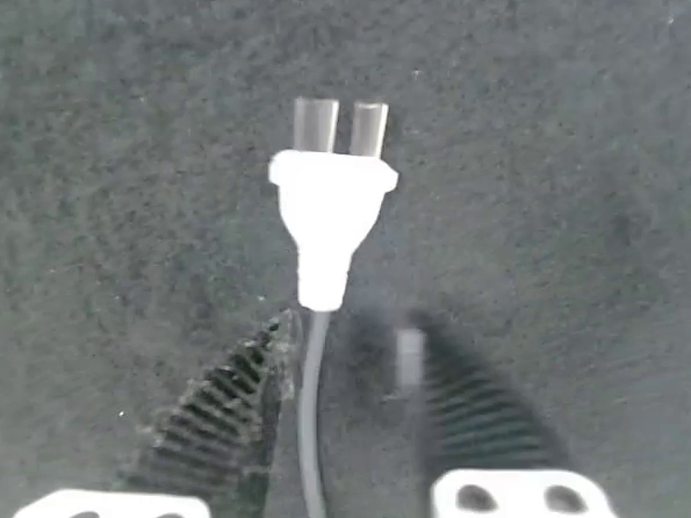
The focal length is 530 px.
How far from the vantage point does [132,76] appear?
11.8cm

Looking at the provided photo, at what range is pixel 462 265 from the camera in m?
0.143

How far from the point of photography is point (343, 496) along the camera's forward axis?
6.97 inches

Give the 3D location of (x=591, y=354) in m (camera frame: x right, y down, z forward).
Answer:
(0.074, 0.029, 0.158)

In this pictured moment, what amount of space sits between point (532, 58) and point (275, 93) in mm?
59

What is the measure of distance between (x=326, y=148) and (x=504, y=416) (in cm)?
7.0

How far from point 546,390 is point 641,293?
40 mm

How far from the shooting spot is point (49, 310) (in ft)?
0.464

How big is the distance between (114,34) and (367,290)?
0.281 feet

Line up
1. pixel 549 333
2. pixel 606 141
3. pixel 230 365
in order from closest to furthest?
1. pixel 230 365
2. pixel 606 141
3. pixel 549 333

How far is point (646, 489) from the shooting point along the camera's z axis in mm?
184

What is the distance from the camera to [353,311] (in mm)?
147

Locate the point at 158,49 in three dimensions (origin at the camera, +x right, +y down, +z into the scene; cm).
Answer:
(-4.1, -4.6, 11.6)

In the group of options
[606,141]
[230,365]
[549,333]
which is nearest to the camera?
[230,365]

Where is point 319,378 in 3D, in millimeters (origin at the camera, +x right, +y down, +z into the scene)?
(-8, 35, 156)

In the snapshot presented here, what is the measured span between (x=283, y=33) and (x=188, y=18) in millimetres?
20

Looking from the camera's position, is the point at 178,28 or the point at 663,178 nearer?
the point at 178,28

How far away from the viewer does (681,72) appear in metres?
0.125

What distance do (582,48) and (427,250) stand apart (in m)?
0.059

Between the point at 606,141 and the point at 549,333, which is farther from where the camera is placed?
the point at 549,333

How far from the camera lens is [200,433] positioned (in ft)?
0.299

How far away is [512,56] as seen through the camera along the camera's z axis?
121 millimetres

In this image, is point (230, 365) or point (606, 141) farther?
point (606, 141)
